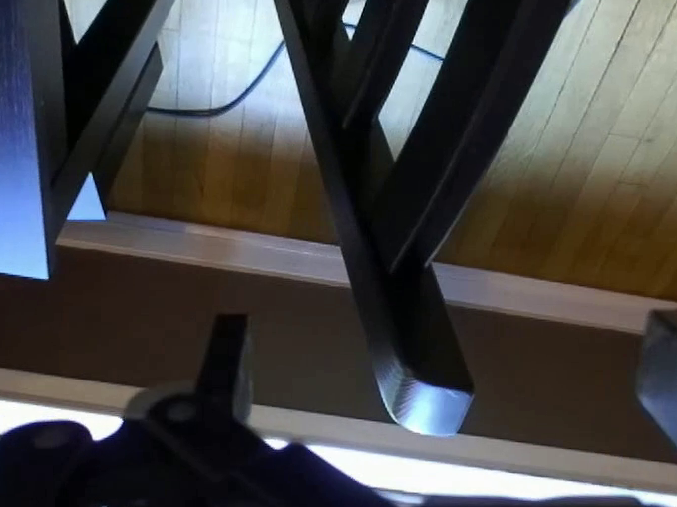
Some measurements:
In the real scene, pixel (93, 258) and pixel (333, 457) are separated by 64 cm, point to point.
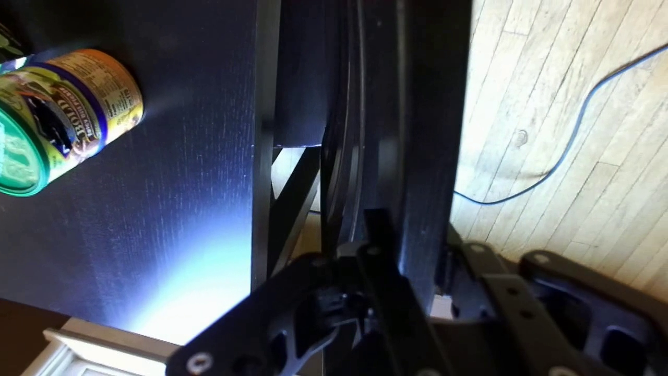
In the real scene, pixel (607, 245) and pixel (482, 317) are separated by 144 cm, point to point.
